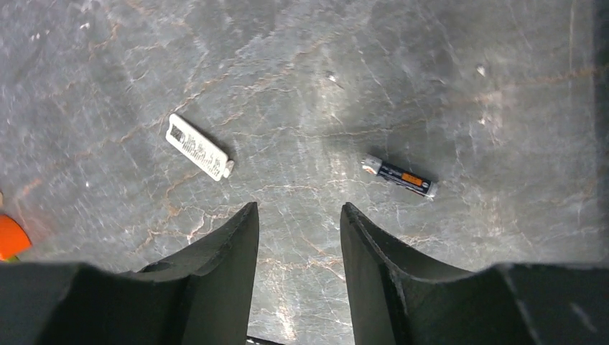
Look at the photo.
Operator: hmm, the dark battery... left of my hand or right? Tell me briefly.
Robot: I'd say right.
Operator: Teleop check — nudging the hand 2 inches forward, would it still be short of the dark battery? (yes/no)
Robot: no
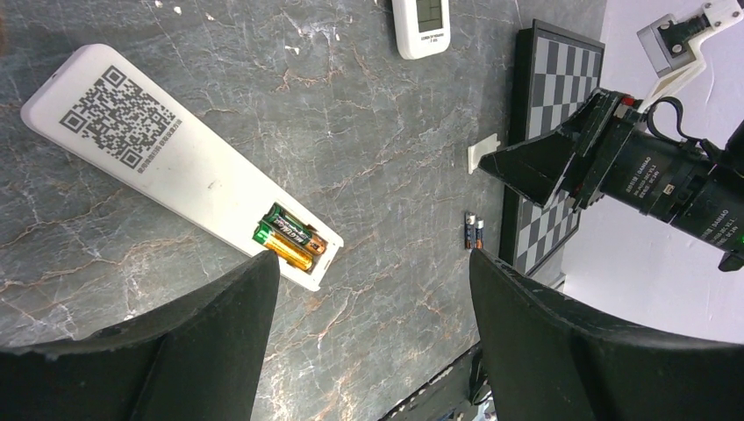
Operator: hmm, the dark green battery located at x=282, y=221... left of my hand or right? Tell me briefly.
Robot: I'd say left.
Operator: Teleop check — nudging the hand 3 inches forward, would it still be short of the dark green battery located at x=282, y=221? (yes/no)
Robot: no
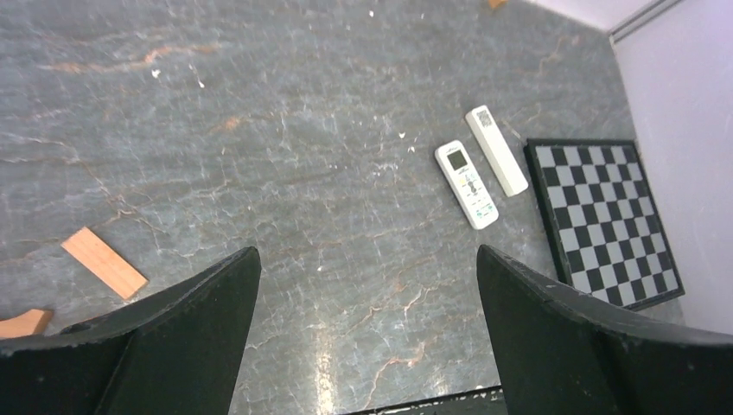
Operator: hmm, the remote located at x=454, y=160... left of my hand or right? Tell me briefly.
Robot: I'd say right.
Operator: Teleop check — nudging the hand 8 inches forward, would it still be short of the remote located at x=454, y=160? (yes/no)
Robot: yes
